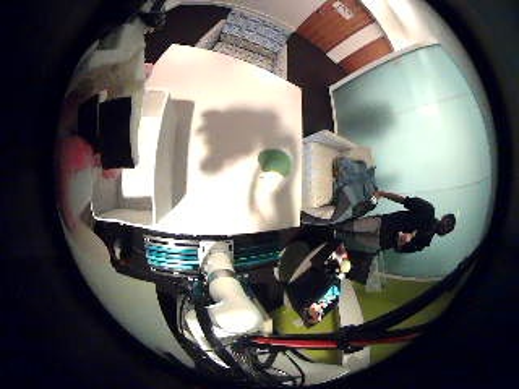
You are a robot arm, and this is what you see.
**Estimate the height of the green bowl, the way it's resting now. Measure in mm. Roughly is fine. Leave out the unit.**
89

